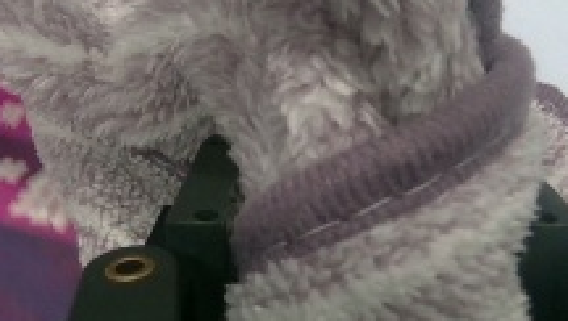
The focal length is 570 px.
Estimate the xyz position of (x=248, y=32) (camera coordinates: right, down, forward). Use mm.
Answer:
(-5, -17, 78)

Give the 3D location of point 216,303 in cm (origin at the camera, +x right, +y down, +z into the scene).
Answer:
(-0.9, 1.8, 7.4)

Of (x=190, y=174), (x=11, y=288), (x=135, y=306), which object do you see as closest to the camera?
(x=135, y=306)

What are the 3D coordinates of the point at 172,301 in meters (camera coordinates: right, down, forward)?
(-0.012, 0.016, 0.065)

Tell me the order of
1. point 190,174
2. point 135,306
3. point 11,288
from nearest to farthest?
1. point 135,306
2. point 190,174
3. point 11,288

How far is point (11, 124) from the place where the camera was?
0.405ft

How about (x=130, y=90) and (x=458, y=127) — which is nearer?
(x=458, y=127)

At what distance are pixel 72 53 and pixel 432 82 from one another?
0.06 m

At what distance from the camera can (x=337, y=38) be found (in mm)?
72

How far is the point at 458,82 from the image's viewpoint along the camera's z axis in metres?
0.07

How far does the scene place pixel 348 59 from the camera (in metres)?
0.07

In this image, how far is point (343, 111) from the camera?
71mm

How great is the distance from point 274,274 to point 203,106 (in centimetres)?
3.1

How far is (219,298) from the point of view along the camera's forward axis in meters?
0.07

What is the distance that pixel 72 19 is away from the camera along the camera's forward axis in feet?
0.29

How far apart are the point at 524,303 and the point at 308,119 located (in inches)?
1.45

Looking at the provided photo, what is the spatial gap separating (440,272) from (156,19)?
0.178ft

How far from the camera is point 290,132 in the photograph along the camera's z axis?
0.07 m

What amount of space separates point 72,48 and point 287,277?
0.166 ft

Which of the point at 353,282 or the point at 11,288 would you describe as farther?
the point at 11,288

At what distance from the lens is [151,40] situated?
8.7 centimetres

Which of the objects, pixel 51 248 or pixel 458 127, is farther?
pixel 51 248
